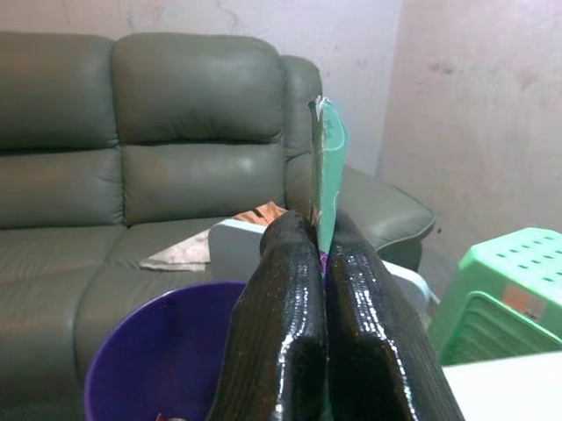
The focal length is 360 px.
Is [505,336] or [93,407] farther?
[505,336]

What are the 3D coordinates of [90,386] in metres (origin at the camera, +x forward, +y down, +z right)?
(0.370, 0.189, -0.198)

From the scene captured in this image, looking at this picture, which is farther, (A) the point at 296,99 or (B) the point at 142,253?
(A) the point at 296,99

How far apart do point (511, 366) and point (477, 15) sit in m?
1.171

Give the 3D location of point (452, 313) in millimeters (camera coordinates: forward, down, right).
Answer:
(696, 213, 340)

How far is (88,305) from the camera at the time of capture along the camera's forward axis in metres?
0.733

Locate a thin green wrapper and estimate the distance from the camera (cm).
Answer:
(327,172), 7.5 cm

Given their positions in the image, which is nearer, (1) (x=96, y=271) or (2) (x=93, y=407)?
(2) (x=93, y=407)

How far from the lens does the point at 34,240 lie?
37.48 inches

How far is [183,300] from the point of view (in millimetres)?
537

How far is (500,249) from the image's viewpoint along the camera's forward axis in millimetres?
670

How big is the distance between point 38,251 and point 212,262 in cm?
54.1

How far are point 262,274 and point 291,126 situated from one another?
48.08 inches

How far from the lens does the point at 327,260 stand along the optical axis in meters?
0.072

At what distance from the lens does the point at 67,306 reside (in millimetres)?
729

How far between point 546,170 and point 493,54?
0.376 meters

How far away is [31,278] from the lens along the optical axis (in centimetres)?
81.7

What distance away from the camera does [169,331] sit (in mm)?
529
